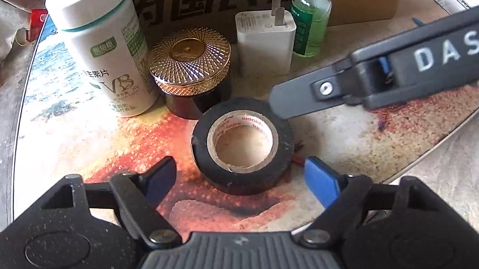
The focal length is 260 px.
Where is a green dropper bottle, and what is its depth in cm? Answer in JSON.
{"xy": [311, 9], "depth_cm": 19.0}
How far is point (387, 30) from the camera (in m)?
0.260
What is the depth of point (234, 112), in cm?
17.8
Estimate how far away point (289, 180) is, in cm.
16.4
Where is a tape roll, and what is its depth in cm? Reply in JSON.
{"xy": [242, 145], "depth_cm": 17.5}
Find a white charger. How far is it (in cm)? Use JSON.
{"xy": [266, 32], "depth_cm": 17.9}
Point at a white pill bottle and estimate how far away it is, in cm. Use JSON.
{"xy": [90, 7], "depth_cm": 11.7}
